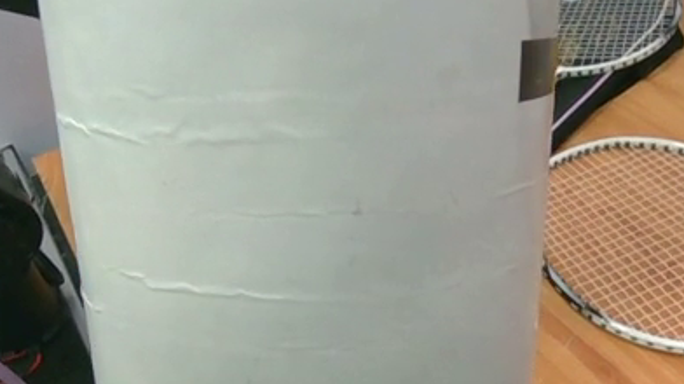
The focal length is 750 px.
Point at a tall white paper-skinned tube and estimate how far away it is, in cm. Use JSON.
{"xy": [304, 61], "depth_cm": 6.6}
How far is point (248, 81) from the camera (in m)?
0.067
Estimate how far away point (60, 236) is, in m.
0.671
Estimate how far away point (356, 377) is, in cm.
7.7
